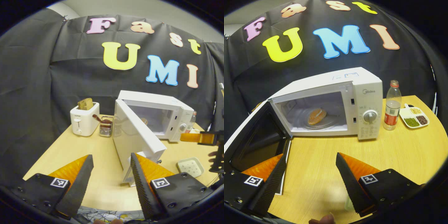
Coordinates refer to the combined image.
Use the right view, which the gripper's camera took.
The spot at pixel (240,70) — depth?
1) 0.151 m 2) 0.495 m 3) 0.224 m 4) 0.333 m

2

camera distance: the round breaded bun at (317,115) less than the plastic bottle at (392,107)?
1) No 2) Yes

1

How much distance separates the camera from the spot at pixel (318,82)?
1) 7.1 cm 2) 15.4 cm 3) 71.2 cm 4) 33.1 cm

4

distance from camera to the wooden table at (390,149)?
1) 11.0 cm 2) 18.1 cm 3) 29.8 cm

3

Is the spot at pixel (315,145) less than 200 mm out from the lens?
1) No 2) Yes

1

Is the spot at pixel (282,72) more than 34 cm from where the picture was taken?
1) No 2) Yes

2

